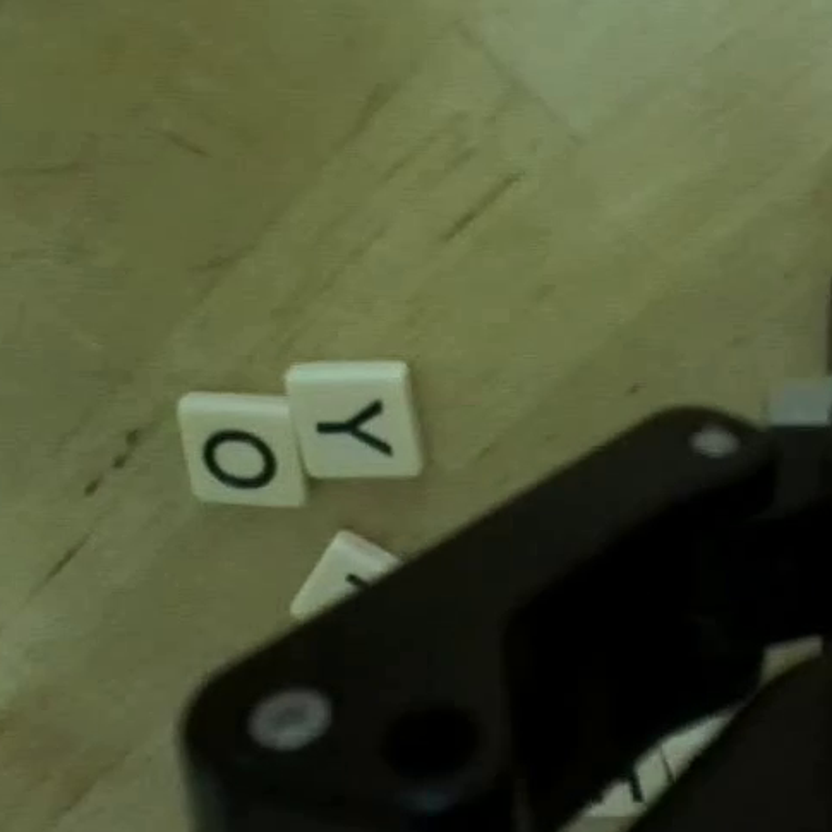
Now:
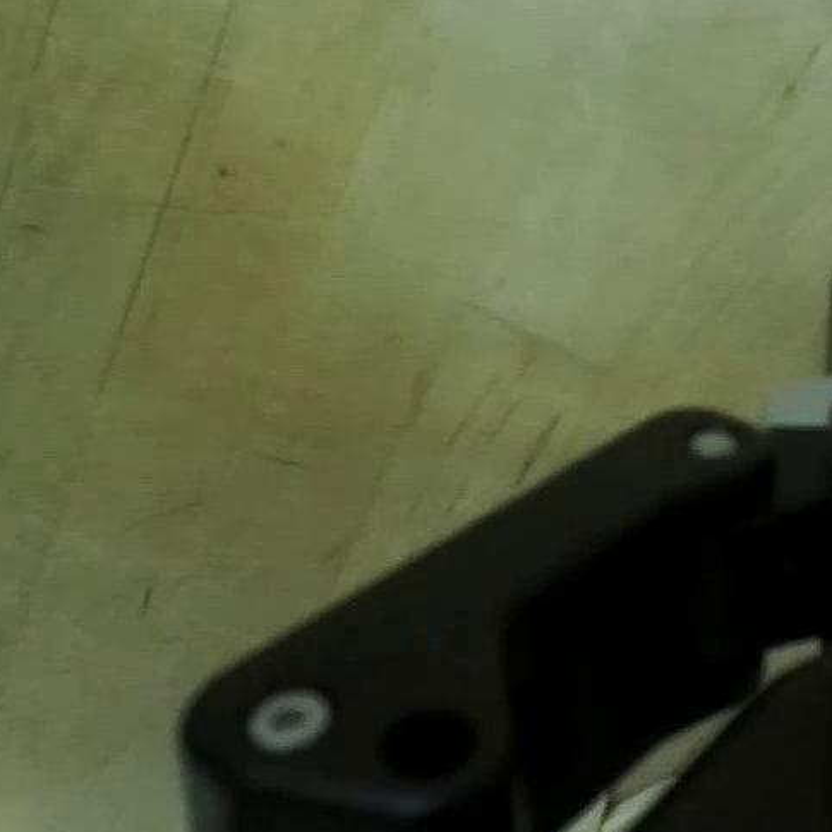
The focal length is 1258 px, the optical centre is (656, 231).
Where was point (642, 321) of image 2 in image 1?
[642, 95]
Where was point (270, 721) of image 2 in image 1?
on the gripper
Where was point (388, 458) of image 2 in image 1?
[310, 174]
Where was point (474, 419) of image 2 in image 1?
[422, 155]
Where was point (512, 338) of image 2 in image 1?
[494, 76]
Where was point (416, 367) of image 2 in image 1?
[375, 80]
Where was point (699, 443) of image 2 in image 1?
on the gripper
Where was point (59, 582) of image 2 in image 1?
out of view
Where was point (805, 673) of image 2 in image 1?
on the gripper
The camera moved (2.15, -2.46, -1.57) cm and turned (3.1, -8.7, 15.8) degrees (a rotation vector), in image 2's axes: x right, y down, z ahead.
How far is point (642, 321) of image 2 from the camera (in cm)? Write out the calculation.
Match in image 1: (642, 95)
Lens distortion: small
Without the rotation = (642, 95) rotated by (-3.1, 8.7, -15.8) degrees = (804, 145)
Disparity in y = 145 - 321 = -176 px
Pixels from centre = 145 - 231 = -86 px
Depth = (focal length * move down - pixels from centre * move ahead) / disparity = (1258 * (-2.46) - (-86) * (-1.57)) / (-176) = (-3094.68 - 135.02) / (-176) = -3229.7 / (-176) = 18.4 cm
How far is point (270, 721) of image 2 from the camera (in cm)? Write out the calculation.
Match in image 1: it moves with the camera, so can't triangulate
Estimated depth ~ 8.5 cm
